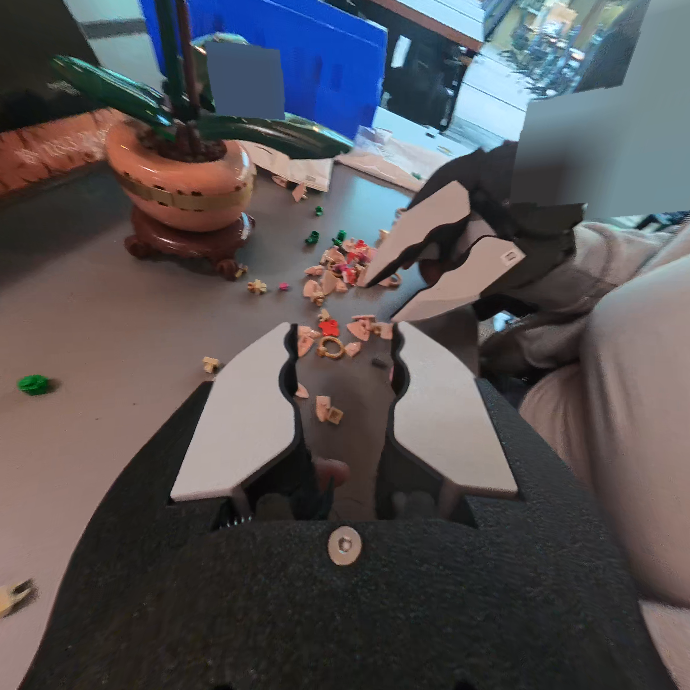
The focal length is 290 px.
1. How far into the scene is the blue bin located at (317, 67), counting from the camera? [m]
0.347
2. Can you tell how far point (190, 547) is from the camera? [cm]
5.0
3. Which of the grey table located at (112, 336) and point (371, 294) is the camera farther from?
point (371, 294)
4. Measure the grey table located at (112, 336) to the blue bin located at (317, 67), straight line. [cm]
38.6
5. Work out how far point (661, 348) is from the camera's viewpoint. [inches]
7.1
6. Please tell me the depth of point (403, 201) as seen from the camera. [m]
0.370
